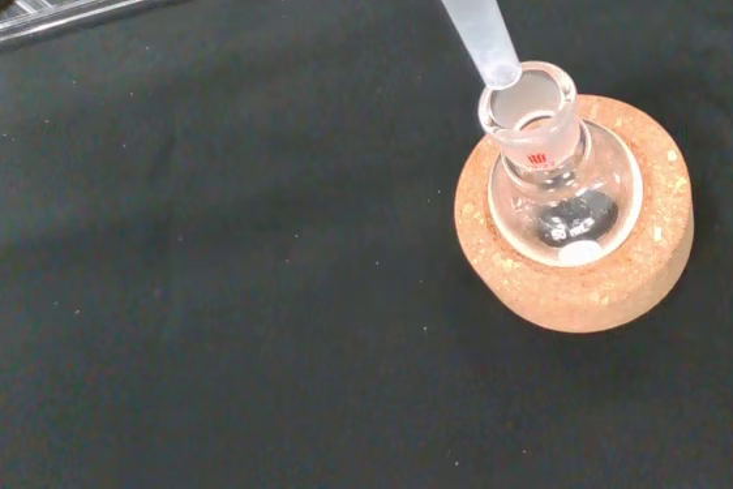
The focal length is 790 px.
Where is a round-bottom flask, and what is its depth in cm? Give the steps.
Position in the image: (557, 189)
Edges: (493, 219), (601, 126)
Span in pixels = sqrt((601 - 493)^2 + (219 - 126)^2) = 143 px
Physical span: about 4.6 cm
Depth = focal length * physical span / span in pixels = 790 * 4.6 / 143 = 25.4 cm
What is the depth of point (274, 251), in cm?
32.9
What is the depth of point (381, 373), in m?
0.29
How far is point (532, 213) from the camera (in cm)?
25.2
